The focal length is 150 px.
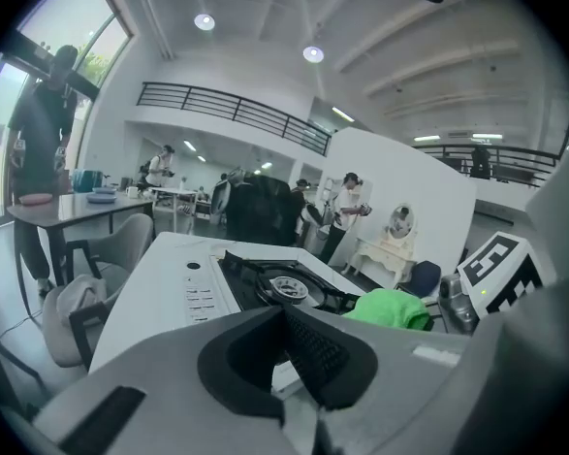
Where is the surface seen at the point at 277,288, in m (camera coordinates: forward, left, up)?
(0.251, 0.012, -0.110)

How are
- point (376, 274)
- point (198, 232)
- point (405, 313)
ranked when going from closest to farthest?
point (405, 313), point (376, 274), point (198, 232)

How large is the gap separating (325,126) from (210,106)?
369.5 centimetres

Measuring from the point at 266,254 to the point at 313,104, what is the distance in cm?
572.3

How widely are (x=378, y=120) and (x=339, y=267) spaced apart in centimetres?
603.1

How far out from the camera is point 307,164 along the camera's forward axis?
14.139 feet

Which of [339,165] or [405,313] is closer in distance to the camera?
[405,313]

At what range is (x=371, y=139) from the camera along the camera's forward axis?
2.83 metres

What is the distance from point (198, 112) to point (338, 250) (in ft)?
16.11

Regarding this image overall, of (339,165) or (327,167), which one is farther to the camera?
(327,167)

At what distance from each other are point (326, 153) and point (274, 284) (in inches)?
200.29

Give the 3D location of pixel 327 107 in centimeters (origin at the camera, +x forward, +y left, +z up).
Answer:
(429.8, -151.0, 428.2)

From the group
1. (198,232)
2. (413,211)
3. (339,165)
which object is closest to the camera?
(413,211)

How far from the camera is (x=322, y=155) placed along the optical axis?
4.42m

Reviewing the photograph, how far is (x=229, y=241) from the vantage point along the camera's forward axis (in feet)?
2.04

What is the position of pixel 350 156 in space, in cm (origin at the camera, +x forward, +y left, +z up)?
(338.6, -168.0, 182.0)

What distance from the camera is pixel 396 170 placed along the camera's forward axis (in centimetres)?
228.6

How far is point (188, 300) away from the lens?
0.15m

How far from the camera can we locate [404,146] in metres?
2.14

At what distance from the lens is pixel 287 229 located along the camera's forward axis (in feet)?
4.46

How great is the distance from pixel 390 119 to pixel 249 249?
25.644 ft

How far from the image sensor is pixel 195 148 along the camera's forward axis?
4.34 metres

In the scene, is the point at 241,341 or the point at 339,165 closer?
the point at 241,341
